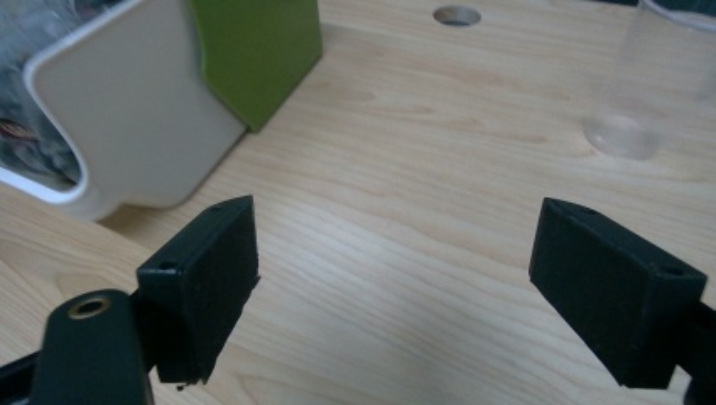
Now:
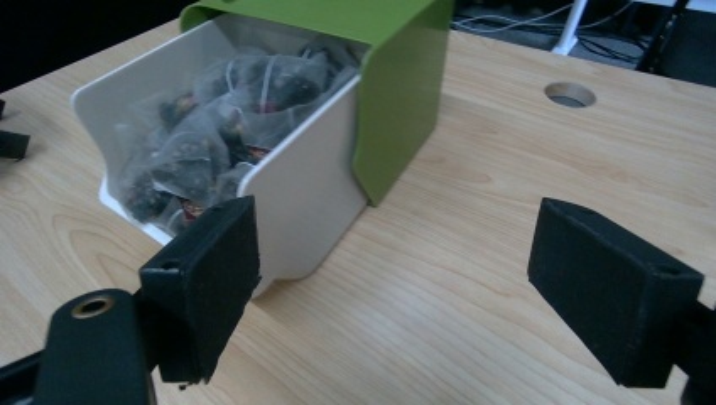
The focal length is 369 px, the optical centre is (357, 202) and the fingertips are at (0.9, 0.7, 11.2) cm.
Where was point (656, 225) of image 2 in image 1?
[525, 119]
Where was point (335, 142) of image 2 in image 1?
[176, 46]
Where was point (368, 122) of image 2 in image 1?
[213, 26]
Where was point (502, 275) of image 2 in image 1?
[378, 178]
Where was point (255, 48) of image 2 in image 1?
out of view
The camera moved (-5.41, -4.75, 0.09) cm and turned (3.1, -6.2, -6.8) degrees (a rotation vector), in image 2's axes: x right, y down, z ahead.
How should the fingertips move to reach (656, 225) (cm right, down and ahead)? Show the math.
In image 1: (525, 119)
Lens distortion: small
Corrected for the turn = (525, 119) rotated by (-3.1, 6.2, 6.8) degrees = (582, 159)
Disparity in x = 582 − 656 = -74 px
Pixels from centre = 582 − 357 = 225 px
Depth = (focal length × move right − pixels from centre × move ahead) / disparity = (369 × (-5.41) − 225 × 0.09) / (-74) = (-1996.29 − 20.25) / (-74) = -2016.54 / (-74) = 27.3 cm
Right of the camera ≈ 22.4 cm
Down from the camera ≈ 1.7 cm
Offset = (right, down, depth) − fingertips = (22.4, 1.7, 27.3) − (0.9, 0.7, 11.2) = (21.5, 1.0, 16.1) cm
Between the fingers? no
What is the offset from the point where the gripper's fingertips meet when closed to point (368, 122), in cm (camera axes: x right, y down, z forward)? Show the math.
In image 1: (213, 26)
Lens distortion: small
Corrected for the turn = (213, 26) rotated by (-3.1, 6.2, 6.8) degrees = (279, 42)
Disparity in x = 279 − 368 = -89 px
Pixels from centre = 279 − 357 = -78 px
Depth = (focal length × move right − pixels from centre × move ahead) / disparity = (369 × (-5.41) − (-78) × 0.09) / (-89) = (-1996.29 − (-7.02)) / (-89) = -1989.27 / (-89) = 22.4 cm
Right of the camera = (x − centre x) × depth / focal length = (368 − 357) × 22.4 / 369 = 0.7 cm
Down from the camera = (y − centre y) × depth / focal length = (122 − 202) × 22.4 / 369 = -4.9 cm
Offset = (right, down, depth) − fingertips = (0.7, -4.9, 22.4) − (0.9, 0.7, 11.2) = (-0.2, -5.6, 11.2) cm
Between the fingers? no
